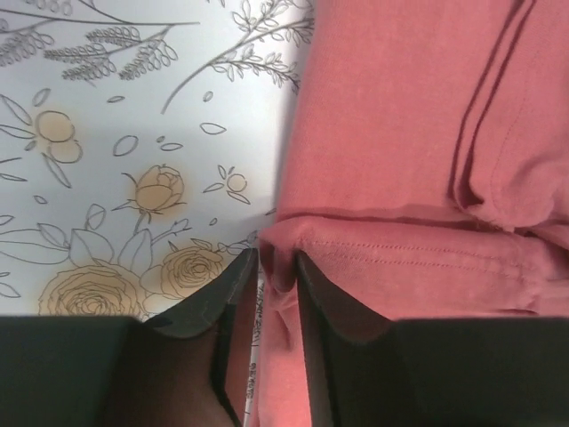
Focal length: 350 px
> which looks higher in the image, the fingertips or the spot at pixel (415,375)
the fingertips
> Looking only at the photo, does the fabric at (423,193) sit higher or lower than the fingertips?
higher
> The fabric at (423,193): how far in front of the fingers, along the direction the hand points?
roughly 0.9 inches
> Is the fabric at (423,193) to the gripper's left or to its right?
right
